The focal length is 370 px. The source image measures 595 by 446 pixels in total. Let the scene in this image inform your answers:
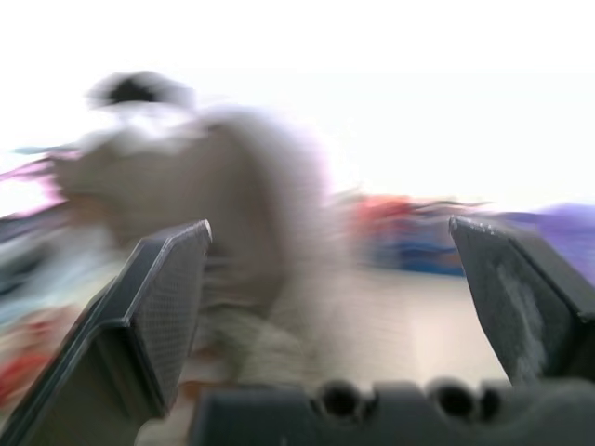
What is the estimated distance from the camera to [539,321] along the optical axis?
0.212 ft

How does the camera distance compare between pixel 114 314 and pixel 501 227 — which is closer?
pixel 114 314

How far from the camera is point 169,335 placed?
2.84 inches

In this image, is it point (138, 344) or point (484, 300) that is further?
point (484, 300)

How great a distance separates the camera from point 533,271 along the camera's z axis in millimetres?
67

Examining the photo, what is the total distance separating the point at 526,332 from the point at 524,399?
0.02 meters

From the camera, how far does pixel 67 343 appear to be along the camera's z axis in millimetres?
59

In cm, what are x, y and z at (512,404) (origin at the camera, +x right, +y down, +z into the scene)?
(3.0, 2.5, 4.9)

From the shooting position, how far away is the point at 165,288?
0.234ft

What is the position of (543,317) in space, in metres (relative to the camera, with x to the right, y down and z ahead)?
(0.044, 0.017, 0.064)

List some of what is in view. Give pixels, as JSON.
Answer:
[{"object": "large shoe", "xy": [244, 201]}]

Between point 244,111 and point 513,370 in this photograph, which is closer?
point 513,370

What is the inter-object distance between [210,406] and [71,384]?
0.02m

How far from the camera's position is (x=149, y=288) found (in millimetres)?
66

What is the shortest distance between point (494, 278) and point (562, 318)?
2.0cm

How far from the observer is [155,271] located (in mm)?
69

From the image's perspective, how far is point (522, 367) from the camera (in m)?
0.07
